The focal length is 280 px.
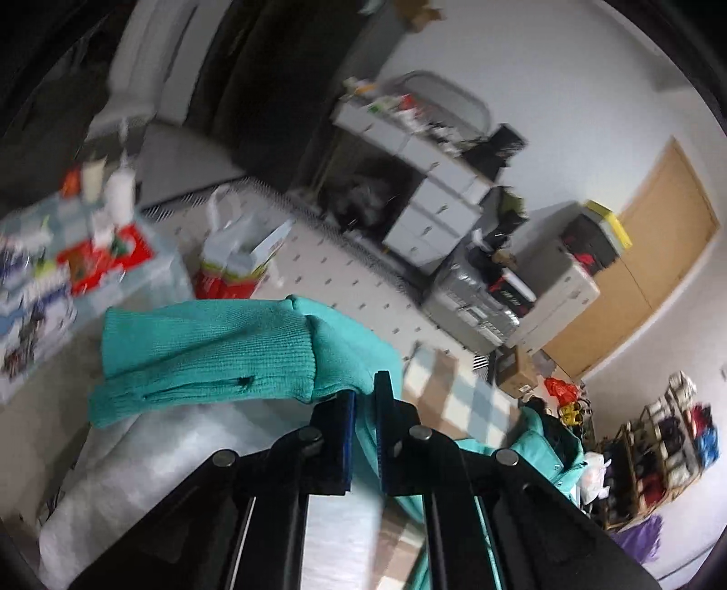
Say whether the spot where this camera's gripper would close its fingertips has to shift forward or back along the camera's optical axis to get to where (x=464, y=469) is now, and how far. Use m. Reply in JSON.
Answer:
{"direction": "back", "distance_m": 0.072}

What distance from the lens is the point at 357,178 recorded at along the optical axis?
1.450 m

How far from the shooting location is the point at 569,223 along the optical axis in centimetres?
130.9

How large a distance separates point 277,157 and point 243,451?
1556mm

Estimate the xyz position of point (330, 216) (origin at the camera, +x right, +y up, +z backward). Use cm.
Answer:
(-17.4, 52.4, -152.3)

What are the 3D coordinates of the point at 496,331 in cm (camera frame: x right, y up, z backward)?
(64.6, -10.9, -121.7)

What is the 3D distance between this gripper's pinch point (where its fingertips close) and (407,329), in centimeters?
111.4

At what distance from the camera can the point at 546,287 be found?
122.2 cm

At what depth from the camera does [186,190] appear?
43.37 inches

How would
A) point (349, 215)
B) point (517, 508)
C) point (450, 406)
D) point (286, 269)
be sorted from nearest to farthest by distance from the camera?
point (517, 508) → point (450, 406) → point (286, 269) → point (349, 215)

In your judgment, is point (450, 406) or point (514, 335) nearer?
point (450, 406)

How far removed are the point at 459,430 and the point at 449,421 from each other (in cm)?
2.5

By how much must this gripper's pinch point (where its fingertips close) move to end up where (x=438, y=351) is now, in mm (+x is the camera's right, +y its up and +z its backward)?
(146, -45, -375)

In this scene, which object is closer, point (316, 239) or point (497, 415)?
point (497, 415)

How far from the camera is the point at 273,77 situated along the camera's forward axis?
109.6 centimetres

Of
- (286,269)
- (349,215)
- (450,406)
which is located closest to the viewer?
(450,406)

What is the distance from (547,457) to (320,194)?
1.622m

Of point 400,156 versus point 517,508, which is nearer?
point 517,508

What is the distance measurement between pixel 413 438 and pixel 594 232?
1.601 m

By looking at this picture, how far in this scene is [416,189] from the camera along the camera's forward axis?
1268 mm

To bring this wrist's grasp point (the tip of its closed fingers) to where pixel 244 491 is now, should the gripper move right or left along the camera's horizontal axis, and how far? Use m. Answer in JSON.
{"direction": "left", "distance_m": 0.029}

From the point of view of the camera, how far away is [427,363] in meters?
0.464

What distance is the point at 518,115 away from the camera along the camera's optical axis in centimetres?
114.9

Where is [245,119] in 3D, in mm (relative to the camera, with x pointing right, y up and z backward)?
(-697, 1148, -1300)

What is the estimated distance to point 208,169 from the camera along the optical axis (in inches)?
51.68

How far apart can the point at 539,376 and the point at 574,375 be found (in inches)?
26.48

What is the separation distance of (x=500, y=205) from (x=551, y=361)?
1.390 m
